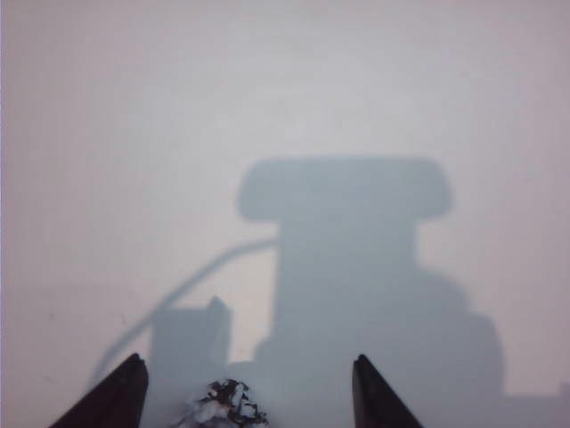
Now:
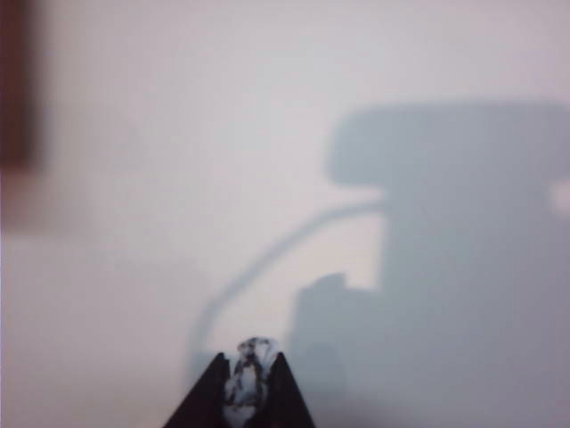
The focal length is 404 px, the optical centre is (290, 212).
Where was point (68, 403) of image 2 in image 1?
out of view
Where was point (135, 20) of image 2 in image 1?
out of view
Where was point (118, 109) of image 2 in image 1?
out of view
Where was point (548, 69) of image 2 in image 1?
[358, 59]
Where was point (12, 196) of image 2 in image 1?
out of view
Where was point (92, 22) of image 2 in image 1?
out of view
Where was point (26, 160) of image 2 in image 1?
out of view
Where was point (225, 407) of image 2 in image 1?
on the gripper
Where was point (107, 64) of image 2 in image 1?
out of view
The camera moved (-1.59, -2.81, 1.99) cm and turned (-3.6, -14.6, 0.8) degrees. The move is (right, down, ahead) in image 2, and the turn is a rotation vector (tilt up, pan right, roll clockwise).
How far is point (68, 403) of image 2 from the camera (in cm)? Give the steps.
In image 1: out of view, so can't triangulate
Depth by eye ≈ 19.0 cm
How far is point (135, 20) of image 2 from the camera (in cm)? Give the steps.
In image 1: out of view, so can't triangulate
Depth by eye ≈ 18.0 cm
